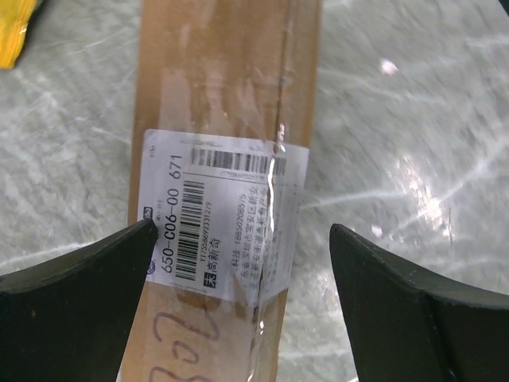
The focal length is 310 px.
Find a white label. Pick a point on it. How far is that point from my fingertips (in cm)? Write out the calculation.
Where the fingertips would meet: pixel (241, 230), depth ≈ 14.9 cm
White label: pixel (205, 189), depth ≈ 14.3 cm
Forward = object depth - fingertip depth = 14.3 - 14.9 = -0.6 cm
Right of the fingertips ≈ -1.6 cm
Down from the fingertips ≈ -1.9 cm
Straight-line distance = sqrt(forward^2 + right^2 + down^2) = sqrt((-0.6)^2 + (-1.6)^2 + (-1.9)^2) = 2.6 cm
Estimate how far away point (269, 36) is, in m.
0.136
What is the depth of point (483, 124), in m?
0.194
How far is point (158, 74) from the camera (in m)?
0.147
